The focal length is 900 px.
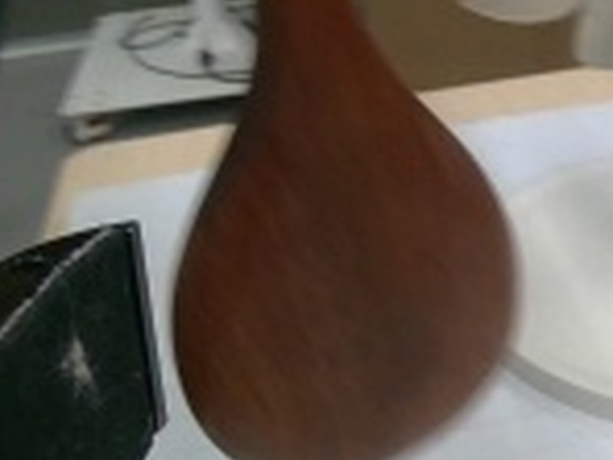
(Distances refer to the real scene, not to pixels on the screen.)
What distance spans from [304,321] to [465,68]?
1.827 metres

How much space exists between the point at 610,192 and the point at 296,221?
344mm

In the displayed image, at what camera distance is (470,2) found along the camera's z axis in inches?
14.27

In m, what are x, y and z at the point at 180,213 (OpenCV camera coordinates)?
(-0.069, -0.010, 0.545)

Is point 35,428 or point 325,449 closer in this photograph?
point 35,428

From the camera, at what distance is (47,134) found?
2.314 m

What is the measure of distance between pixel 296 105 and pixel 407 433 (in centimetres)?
6.9

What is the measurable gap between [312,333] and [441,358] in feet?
0.082

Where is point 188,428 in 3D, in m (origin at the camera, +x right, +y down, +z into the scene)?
(-0.046, 0.081, 0.386)

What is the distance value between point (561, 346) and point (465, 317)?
0.219 metres

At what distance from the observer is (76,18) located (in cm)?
276.6

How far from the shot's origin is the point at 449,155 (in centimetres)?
15.9

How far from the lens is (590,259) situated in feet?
1.364

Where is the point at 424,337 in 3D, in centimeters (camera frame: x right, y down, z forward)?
(2.2, 2.0, 16.7)

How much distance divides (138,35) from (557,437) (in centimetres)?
244.3

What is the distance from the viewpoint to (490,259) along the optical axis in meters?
0.168

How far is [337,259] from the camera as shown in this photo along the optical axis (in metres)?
0.159

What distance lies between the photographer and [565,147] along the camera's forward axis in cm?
54.2

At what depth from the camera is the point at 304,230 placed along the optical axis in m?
0.158
